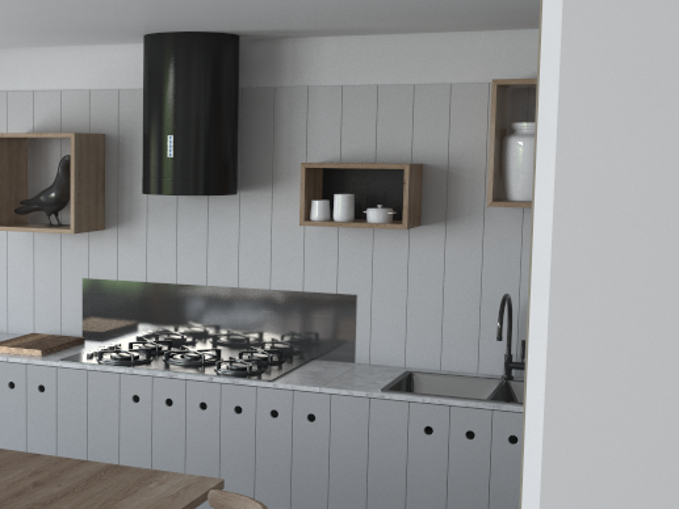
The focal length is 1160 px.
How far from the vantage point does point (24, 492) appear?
3008 mm

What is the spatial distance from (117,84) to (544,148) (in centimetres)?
411

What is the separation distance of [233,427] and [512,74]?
1.80 metres

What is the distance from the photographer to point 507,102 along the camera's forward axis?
482cm

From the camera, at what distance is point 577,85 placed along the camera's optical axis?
1160mm

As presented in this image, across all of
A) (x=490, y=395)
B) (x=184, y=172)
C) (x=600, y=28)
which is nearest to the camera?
(x=600, y=28)

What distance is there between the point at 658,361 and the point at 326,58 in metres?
4.00

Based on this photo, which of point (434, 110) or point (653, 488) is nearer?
point (653, 488)

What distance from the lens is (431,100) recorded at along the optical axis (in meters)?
4.91

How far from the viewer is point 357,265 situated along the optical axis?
16.6ft

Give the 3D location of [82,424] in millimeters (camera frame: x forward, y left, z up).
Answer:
(4860, 1094, -729)

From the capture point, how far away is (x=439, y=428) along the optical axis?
14.5 feet

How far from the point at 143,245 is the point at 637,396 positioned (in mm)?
4340

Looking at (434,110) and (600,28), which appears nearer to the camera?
(600,28)

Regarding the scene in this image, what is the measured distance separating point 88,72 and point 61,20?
107 centimetres

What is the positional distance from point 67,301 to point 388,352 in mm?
1577

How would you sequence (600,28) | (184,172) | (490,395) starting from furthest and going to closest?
(184,172) → (490,395) → (600,28)

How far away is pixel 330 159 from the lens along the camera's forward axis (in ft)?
16.6

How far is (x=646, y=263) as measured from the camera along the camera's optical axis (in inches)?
45.5

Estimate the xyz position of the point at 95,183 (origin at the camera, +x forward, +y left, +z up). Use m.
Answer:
(5.27, 1.13, 0.33)

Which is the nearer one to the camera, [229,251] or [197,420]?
[197,420]

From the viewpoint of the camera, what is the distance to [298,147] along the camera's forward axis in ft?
16.7

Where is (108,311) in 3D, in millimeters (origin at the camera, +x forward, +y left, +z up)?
(5412, 1090, -271)
